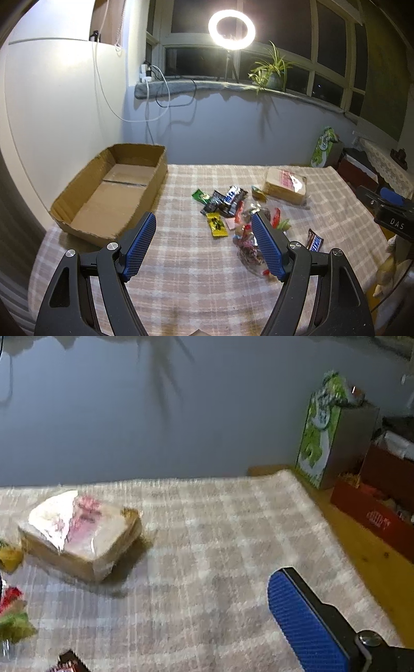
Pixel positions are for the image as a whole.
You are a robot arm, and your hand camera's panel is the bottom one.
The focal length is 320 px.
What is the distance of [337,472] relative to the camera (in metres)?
0.879

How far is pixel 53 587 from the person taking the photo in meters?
0.263

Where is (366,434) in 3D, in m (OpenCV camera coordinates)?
(0.479, -0.188, 0.856)

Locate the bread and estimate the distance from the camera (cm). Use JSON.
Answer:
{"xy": [86, 536], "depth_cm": 27.5}

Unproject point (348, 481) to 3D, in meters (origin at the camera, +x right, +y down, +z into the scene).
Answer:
(0.367, -0.049, 0.774)

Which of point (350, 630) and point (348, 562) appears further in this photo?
point (348, 562)

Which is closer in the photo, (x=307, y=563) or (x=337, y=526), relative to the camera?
(x=307, y=563)

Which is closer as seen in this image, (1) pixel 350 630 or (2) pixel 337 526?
(1) pixel 350 630

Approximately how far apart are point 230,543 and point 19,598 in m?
0.215

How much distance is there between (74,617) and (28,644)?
0.046m

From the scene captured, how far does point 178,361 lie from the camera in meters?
0.718

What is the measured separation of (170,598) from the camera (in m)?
0.273

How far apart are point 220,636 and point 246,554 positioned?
10.3 centimetres

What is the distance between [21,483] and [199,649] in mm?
770

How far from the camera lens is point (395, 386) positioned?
0.921m

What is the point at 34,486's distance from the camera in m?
0.804

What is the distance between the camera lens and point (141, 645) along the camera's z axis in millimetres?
232

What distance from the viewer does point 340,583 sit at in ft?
0.990
